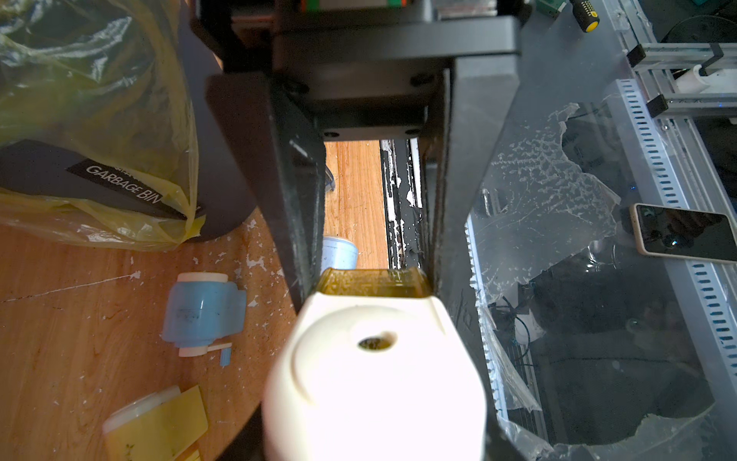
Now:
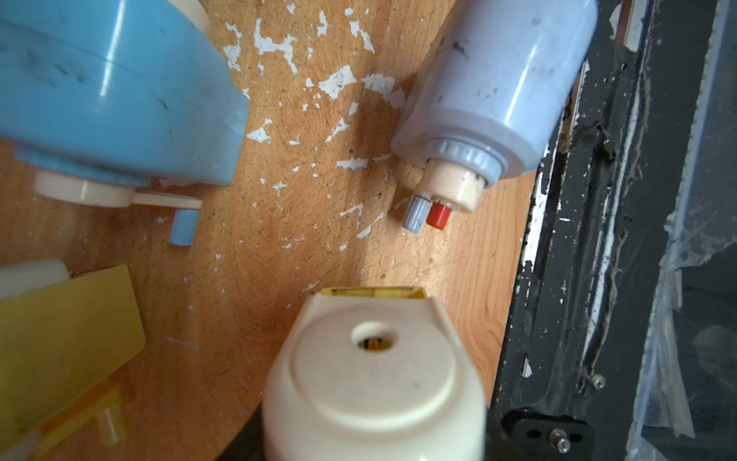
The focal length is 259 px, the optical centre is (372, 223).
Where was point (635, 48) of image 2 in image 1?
[423, 207]
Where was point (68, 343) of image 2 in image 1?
[182, 422]
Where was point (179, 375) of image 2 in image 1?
[225, 442]
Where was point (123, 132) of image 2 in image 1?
[208, 328]
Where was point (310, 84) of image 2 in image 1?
[273, 274]
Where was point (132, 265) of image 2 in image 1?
[200, 385]
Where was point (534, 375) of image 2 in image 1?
hidden
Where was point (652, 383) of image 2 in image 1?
[500, 380]
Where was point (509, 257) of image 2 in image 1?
hidden
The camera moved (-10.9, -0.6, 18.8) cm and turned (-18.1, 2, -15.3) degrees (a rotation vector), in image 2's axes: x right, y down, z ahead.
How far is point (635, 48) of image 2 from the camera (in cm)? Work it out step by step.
Match in image 1: (423, 207)
Lens distortion: small, but non-square pixels can throw off triangulation
Depth ≈ 18.9 cm
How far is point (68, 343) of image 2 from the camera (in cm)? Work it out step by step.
Match in image 1: (182, 422)
Lens distortion: small, but non-square pixels can throw off triangulation
Depth ≈ 11.4 cm
